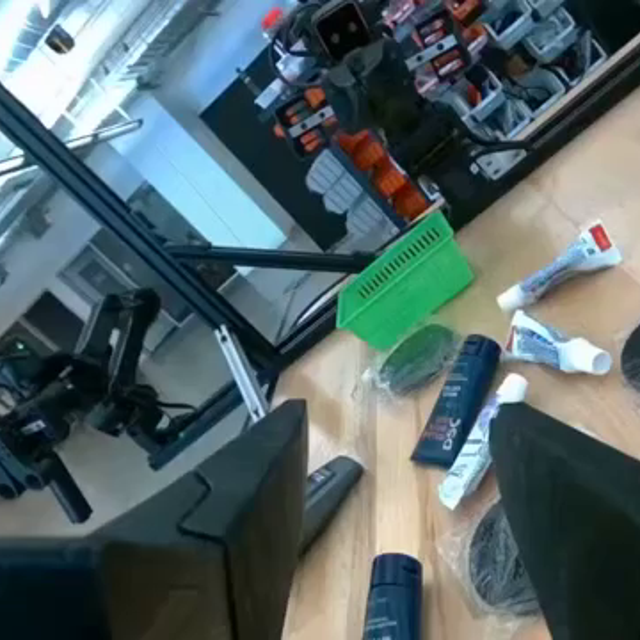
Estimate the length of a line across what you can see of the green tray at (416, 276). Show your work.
Real size ≈ 13.6 cm
Edges: (352, 331), (455, 243)
Apparent size = √((455 − 352)² + (331 − 243)²) = 135 px
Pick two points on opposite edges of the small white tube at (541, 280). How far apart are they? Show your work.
Real size ≈ 9.7 cm
Edges: (499, 306), (609, 240)
Apparent size = √((609 − 499)² + (306 − 240)²) = 128 px
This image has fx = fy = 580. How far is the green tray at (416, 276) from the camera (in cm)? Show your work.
Distance from the camera = focal length × real size / apparent size = 580 × 13.6 / 135 = 58.4 cm
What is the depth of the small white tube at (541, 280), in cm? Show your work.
Distance from the camera = focal length × real size / apparent size = 580 × 9.7 / 128 = 44.0 cm
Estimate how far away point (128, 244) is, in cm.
75.3
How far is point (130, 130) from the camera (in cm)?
424.1
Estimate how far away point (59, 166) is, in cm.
71.7
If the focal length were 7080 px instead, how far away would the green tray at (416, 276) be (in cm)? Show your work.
Distance from the camera = focal length × real size / apparent size = 7080 × 13.6 / 135 = 713.2 cm
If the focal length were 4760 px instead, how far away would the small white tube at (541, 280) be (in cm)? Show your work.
Distance from the camera = focal length × real size / apparent size = 4760 × 9.7 / 128 = 360.7 cm
